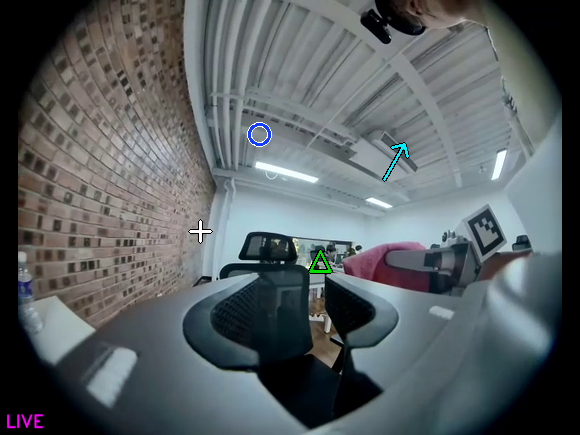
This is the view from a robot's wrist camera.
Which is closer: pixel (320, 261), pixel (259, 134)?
pixel (259, 134)
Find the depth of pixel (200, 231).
~2.22 m
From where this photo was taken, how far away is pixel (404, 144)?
~1.71 m
